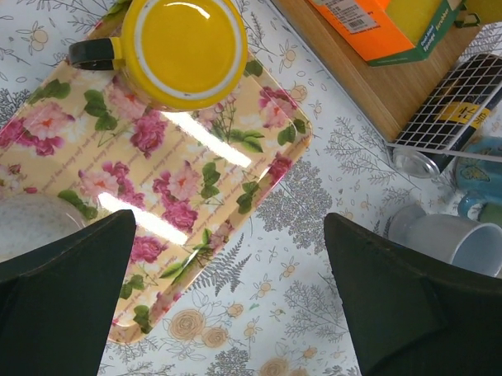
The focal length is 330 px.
If the blue mug were pushed sideways toward the image's middle, would it go right or left?
(1) right (2) left
2

Hit the blue mug from its right side, as seen in the image: would it move toward the picture's middle?
(1) yes (2) no
1

